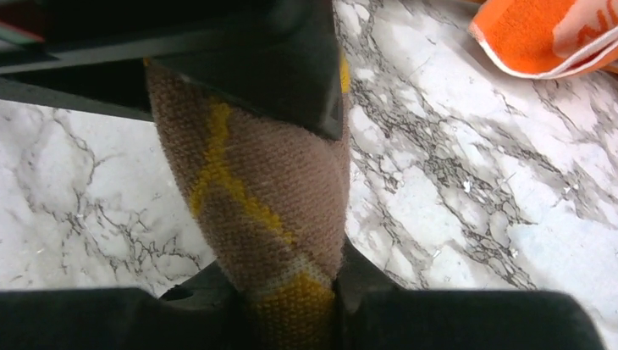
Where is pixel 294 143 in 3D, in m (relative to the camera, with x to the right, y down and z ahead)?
(-0.003, -0.006, 0.071)

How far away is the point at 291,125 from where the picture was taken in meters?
0.070

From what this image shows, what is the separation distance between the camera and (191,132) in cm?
6.2

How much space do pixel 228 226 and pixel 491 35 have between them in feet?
0.944

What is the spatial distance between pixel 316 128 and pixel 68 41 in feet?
0.140

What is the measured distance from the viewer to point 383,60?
289 millimetres

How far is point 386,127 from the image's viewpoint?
0.879ft

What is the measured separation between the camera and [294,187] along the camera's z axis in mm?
72

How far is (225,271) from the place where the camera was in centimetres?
7.8

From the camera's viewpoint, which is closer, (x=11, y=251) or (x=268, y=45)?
(x=268, y=45)

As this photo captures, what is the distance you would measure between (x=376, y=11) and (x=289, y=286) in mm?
285

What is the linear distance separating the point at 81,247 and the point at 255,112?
0.632 feet

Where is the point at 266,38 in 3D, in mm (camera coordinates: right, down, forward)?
(-4, -14, 37)

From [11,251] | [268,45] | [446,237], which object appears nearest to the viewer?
[268,45]

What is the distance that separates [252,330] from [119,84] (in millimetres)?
55

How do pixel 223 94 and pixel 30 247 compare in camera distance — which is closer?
pixel 223 94

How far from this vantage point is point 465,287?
24.1cm

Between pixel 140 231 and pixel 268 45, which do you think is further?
pixel 140 231

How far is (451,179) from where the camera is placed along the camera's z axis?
26.3 centimetres

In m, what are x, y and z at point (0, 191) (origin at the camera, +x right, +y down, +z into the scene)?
(-0.176, 0.010, 0.209)

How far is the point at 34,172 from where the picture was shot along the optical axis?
0.709ft

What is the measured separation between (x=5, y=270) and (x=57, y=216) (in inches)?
1.41

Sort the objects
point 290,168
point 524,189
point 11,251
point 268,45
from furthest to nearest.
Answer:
point 524,189
point 11,251
point 290,168
point 268,45
